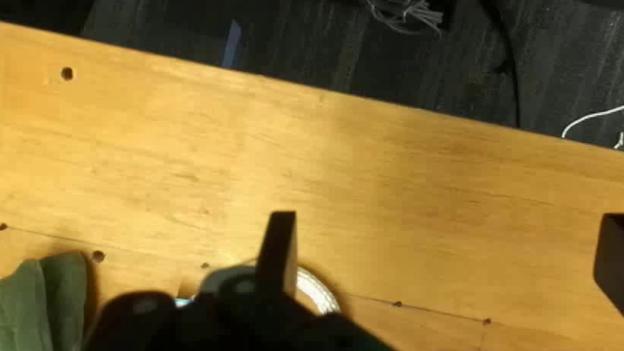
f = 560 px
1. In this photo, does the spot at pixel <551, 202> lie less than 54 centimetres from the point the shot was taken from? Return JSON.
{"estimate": true}
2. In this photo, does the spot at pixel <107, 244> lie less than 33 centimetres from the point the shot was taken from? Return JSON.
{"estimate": false}
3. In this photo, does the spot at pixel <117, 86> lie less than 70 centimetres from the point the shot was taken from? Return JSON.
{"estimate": true}
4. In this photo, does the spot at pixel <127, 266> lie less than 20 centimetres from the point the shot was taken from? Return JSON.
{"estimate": false}
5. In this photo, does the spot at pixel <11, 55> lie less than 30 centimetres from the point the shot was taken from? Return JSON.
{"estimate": false}
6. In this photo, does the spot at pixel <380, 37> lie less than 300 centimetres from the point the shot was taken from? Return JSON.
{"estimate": true}
